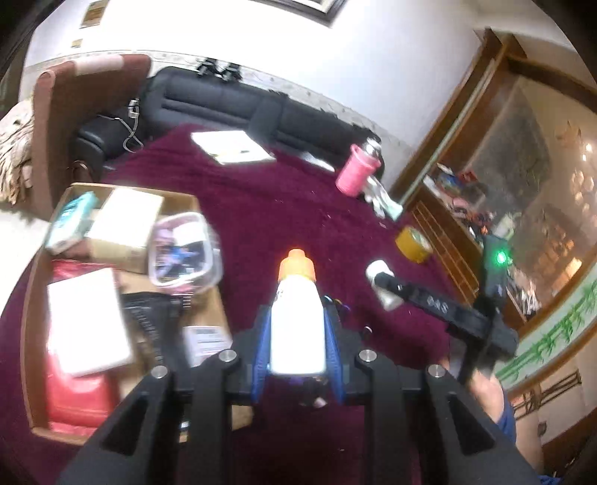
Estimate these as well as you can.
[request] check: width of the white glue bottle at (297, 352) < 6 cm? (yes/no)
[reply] Yes.
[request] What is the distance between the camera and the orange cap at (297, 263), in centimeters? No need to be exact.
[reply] 13 cm.
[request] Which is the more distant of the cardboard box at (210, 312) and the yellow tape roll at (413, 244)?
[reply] The yellow tape roll.
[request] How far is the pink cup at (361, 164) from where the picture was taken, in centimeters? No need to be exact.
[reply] 62 cm.
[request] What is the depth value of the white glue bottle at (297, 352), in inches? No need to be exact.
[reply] 4 in.
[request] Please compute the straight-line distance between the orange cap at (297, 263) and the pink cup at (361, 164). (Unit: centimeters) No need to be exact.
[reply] 59 cm.
